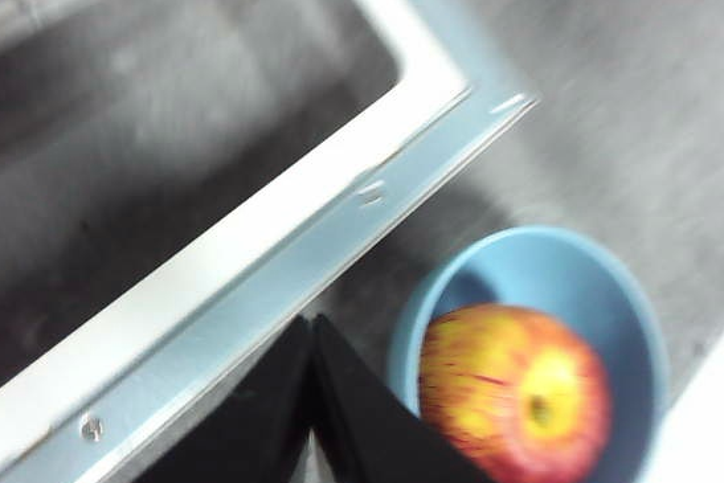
Q1. What distance is the bowl at pixel (567, 266) from the robot's fingertips?
A1. Around 175 mm

